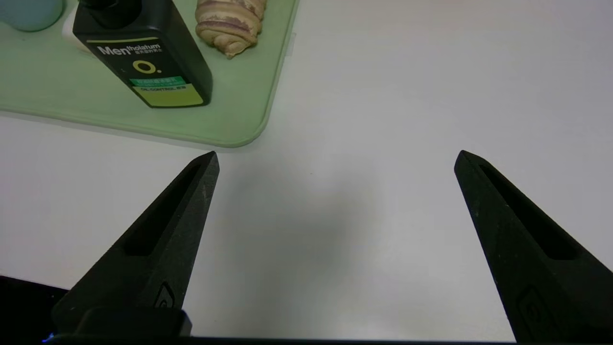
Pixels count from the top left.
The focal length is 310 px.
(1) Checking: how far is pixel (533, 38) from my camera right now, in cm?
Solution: 31.0
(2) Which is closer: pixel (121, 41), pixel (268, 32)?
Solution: pixel (121, 41)
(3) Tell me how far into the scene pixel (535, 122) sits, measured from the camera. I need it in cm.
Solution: 28.2
